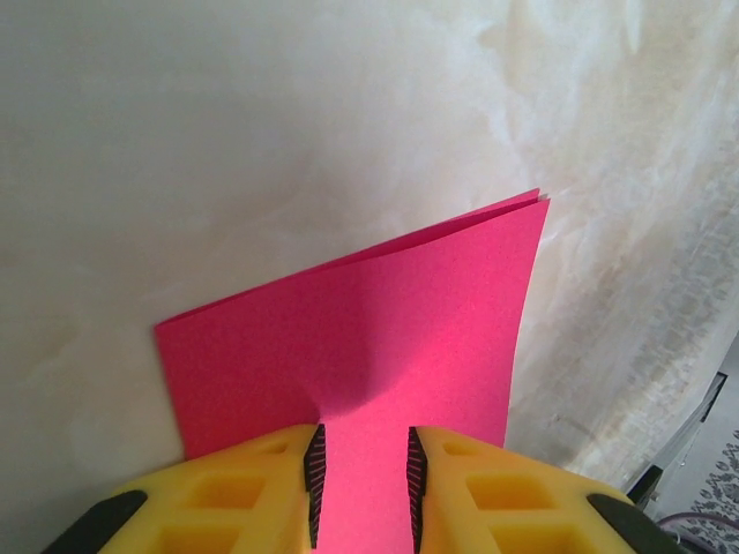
depth reading for the surface at 117,468: 6.7 cm
sensor-to-surface at 462,331 distance: 11.4 cm
estimated depth of the surface at 538,434: 18.7 cm
spatial distance the surface at 462,331 to the surface at 367,169: 5.6 cm
the surface at 540,322-the surface at 454,373 closer to camera: The surface at 454,373
